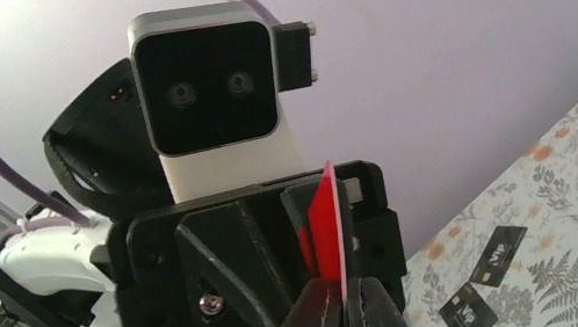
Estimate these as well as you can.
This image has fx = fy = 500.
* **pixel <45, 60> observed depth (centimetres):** 69.3
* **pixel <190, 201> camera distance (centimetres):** 17.5
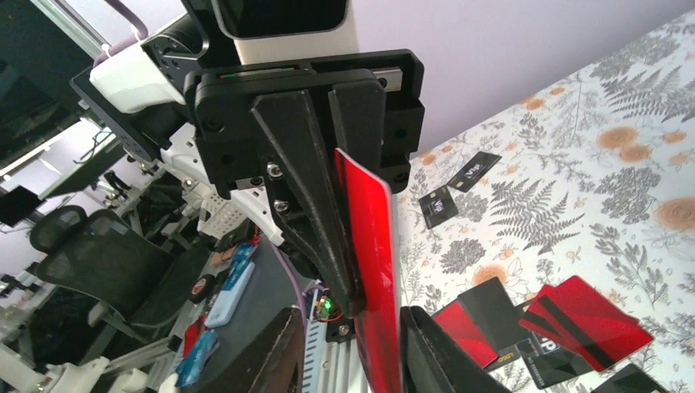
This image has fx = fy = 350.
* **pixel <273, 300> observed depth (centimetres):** 66.0
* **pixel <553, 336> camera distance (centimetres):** 33.2
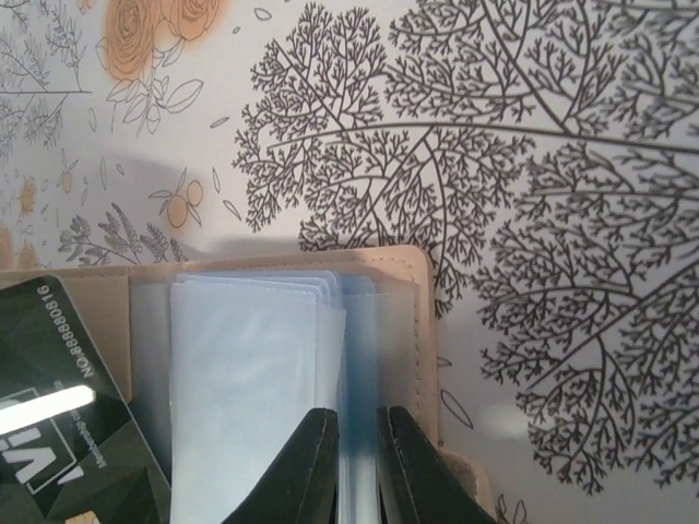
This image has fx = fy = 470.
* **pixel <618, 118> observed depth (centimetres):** 7.5
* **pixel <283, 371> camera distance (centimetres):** 10.9
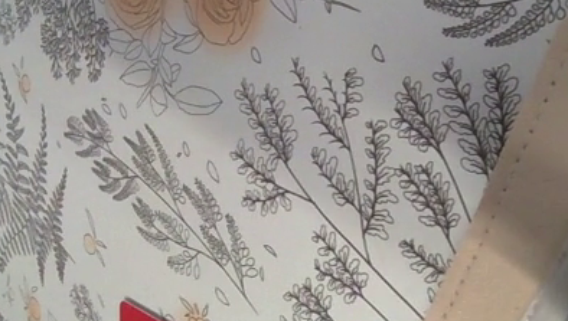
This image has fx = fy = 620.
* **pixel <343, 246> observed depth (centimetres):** 14.7
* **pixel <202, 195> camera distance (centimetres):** 18.1
